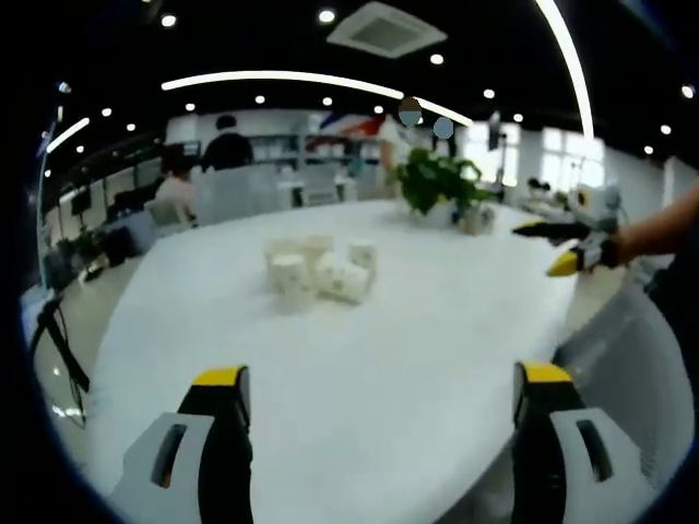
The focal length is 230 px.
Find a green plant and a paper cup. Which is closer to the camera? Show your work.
Green plant: at (430, 179), depth ≈ 72.9 cm
Paper cup: at (295, 297), depth ≈ 34.4 cm
Compare the depths: 34.4 < 72.9
Answer: paper cup
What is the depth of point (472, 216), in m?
0.79
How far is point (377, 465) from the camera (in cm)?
14.9
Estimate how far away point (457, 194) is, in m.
0.78
